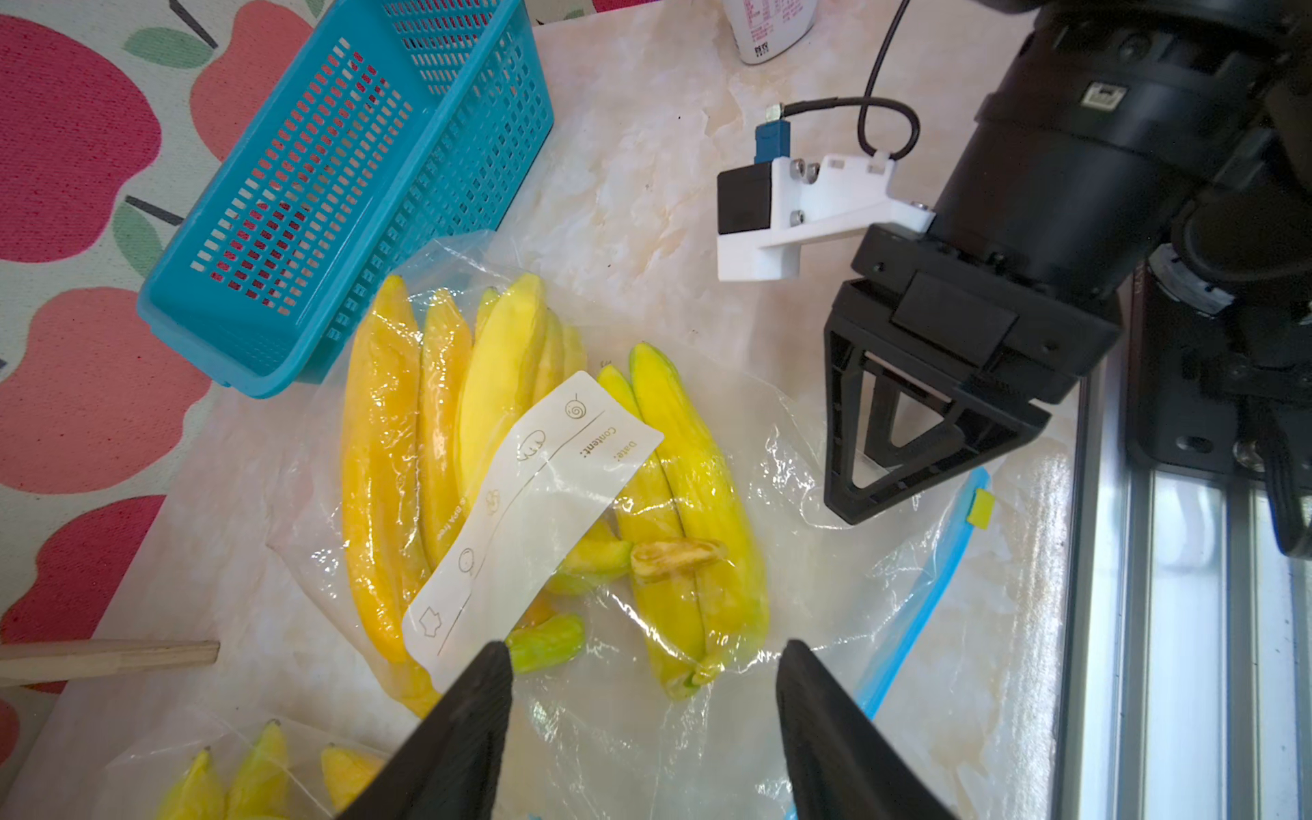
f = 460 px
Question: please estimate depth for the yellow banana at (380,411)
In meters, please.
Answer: approx. 0.224 m

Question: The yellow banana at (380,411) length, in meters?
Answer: approx. 0.168 m

